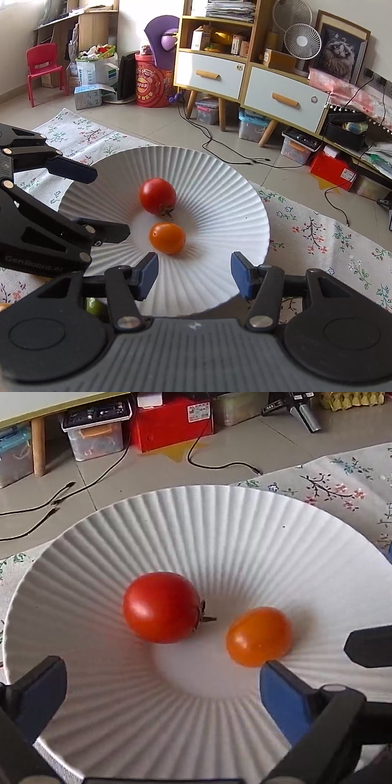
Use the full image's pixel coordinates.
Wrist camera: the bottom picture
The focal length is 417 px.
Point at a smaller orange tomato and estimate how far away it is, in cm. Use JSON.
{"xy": [257, 636], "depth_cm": 19.7}
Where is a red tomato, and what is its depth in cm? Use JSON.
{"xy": [162, 607], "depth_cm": 20.9}
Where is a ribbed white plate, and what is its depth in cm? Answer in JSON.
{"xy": [231, 523], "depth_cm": 26.7}
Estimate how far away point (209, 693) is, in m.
0.203
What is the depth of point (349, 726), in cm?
7.7
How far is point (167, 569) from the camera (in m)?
0.256
